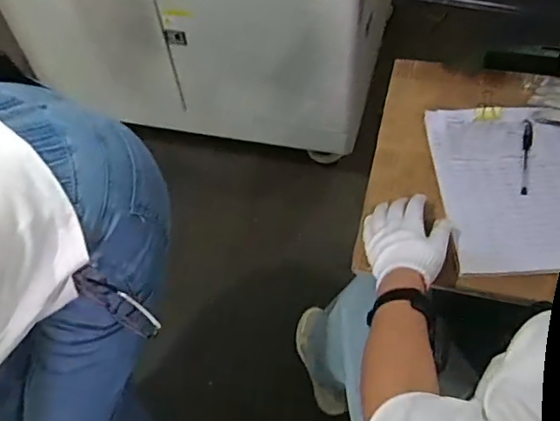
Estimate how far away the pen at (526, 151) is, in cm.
77.7
